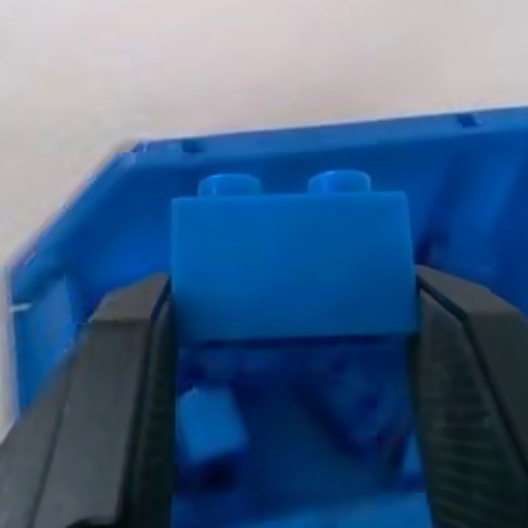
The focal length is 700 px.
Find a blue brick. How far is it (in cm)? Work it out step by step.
Pixel: (291, 264)
Opposite edges: (170, 268), (411, 260)
Size in the image = √((411 - 170)² + (268 - 260)²) = 241 px
Physical size ≈ 3.2 cm
Depth = focal length × physical size / size in the image = 700 × 3.2 / 241 = 9.3 cm
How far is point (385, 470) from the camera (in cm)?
20.0
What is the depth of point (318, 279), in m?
0.09
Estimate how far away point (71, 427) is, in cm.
6.5
